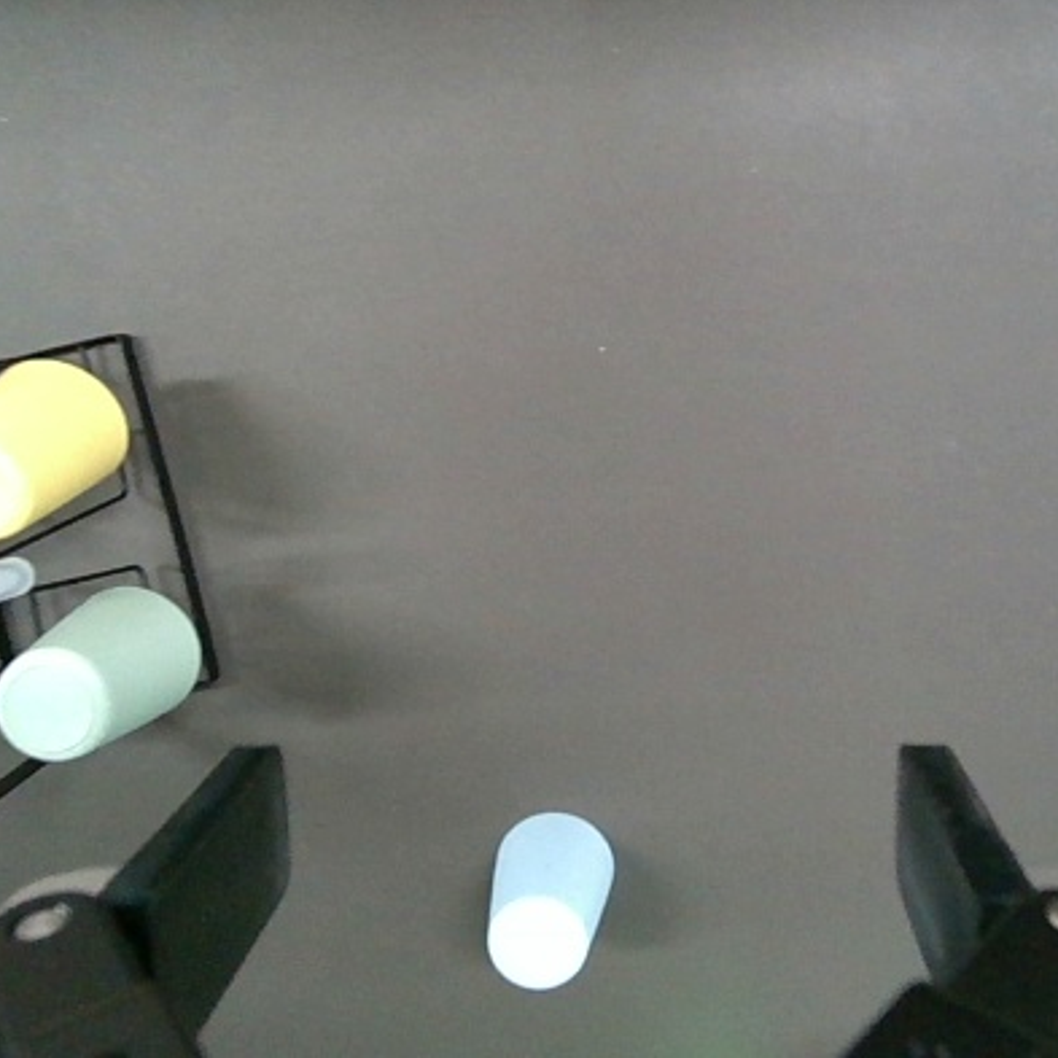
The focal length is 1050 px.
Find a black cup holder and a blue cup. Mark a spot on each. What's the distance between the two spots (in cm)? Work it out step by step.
Black cup holder: pixel (68, 574), depth ≈ 65.8 cm
Blue cup: pixel (547, 900), depth ≈ 58.8 cm
Difference in the image plane ≈ 35.6 cm
Depth difference = 65.8 - 58.8 = 7.0 cm
Distance = √(difference in the image plane² + depth difference²) = √(35.6² + 7.0²) = 36.3 cm
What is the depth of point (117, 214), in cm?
62.6
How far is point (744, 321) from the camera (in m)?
0.625
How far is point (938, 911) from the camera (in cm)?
12.7
